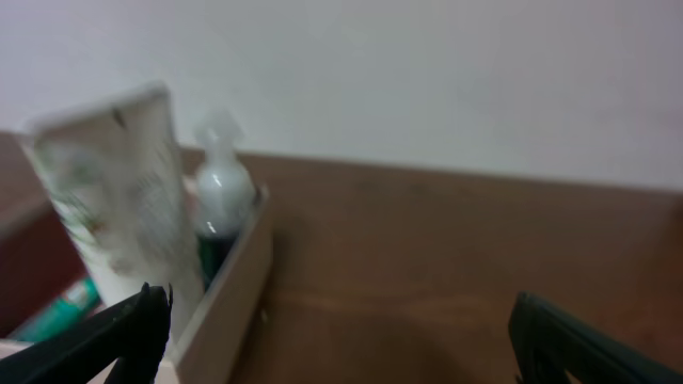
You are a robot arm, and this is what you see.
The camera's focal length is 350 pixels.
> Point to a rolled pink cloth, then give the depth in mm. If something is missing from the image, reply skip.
skip
